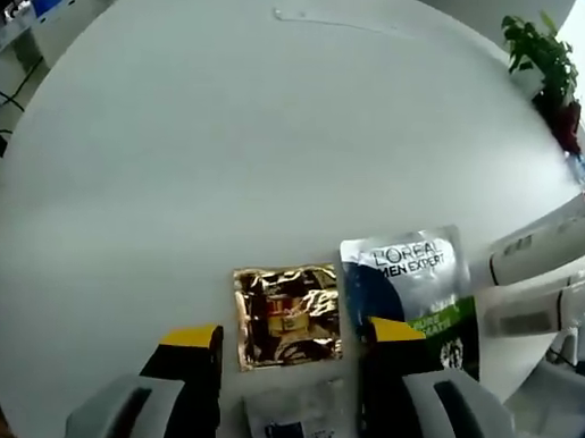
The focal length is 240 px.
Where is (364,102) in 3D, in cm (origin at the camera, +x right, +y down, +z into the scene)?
(7.3, -11.6, 21.5)

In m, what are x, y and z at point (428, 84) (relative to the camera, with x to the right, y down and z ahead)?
(0.192, -0.185, 0.257)

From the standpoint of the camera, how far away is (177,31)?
9.63 inches

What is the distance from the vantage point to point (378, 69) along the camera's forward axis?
246 millimetres

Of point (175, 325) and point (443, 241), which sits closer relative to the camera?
point (175, 325)

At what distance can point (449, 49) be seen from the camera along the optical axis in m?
0.357

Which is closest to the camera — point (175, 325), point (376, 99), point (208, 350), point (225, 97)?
point (208, 350)

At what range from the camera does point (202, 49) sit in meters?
0.225

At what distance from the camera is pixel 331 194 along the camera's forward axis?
0.171 metres

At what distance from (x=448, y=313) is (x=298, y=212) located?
5.52 inches

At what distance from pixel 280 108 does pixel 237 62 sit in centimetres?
9.0

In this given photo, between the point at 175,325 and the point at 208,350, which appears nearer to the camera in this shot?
the point at 208,350

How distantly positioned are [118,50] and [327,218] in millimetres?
388

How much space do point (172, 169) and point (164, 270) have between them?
0.076m

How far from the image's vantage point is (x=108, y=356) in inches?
4.23

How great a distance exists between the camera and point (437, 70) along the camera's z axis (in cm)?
28.4

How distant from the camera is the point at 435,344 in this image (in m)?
0.136

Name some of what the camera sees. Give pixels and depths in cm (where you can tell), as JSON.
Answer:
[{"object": "white counter", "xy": [235, 134], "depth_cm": 18.1}, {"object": "potted plant", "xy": [543, 55]}, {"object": "small clear sachet", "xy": [292, 429]}, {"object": "gold foil sachet", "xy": [284, 316], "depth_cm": 13.8}]
